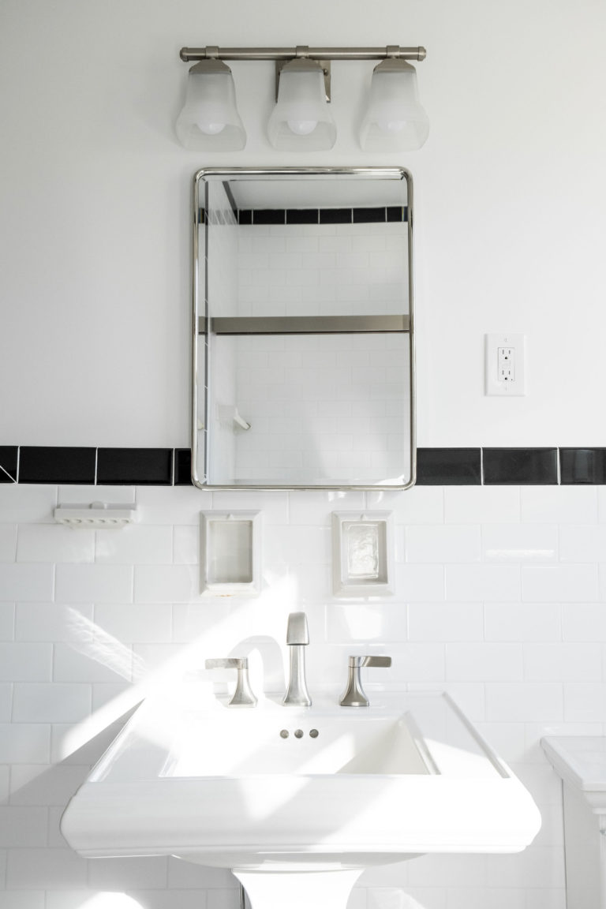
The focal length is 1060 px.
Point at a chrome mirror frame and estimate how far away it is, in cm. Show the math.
Location: (199, 315)
Endpoints: (286, 489), (294, 167)
Span in pixels = √((294 - 286)² + (489 - 167)²) = 322 px
Actual span ≈ 62.0 cm
Distance = focal length · actual span / span in pixels = 1060 · 62.0 / 322 = 204.1 cm
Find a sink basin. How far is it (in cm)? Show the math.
Location: (298, 783)
Endpoints: (72, 798), (520, 783)
Span in pixels = √((520 - 72)² + (798 - 783)²) = 448 px
Actual span ≈ 64.4 cm
Distance = focal length · actual span / span in pixels = 1060 · 64.4 / 448 = 152.4 cm
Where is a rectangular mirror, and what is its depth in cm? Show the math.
Location: (304, 328)
Endpoints: (304, 170), (304, 486)
Span in pixels = 486 - 170 = 316 px
Actual span ≈ 60.5 cm
Distance = focal length · actual span / span in pixels = 1060 · 60.5 / 316 = 202.9 cm
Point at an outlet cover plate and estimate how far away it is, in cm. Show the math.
Location: (498, 360)
Endpoints: (503, 334), (506, 396)
Span in pixels = √((506 - 503)² + (396 - 334)²) = 62 px
Actual span ≈ 12.1 cm
Distance = focal length · actual span / span in pixels = 1060 · 12.1 / 62 = 206.9 cm
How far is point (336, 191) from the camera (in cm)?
203.7
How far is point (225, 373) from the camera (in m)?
2.03
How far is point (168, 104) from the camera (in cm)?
205.8
